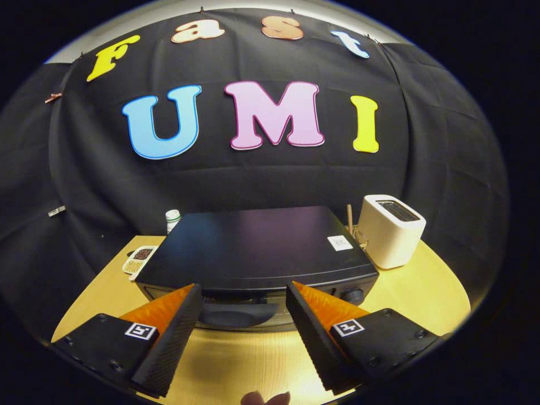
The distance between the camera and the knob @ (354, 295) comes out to 19.4 cm.
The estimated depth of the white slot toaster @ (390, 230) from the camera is 39.8 cm.
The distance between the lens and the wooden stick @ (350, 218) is 51.5 cm.
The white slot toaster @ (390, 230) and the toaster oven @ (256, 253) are 36.6 cm apart.
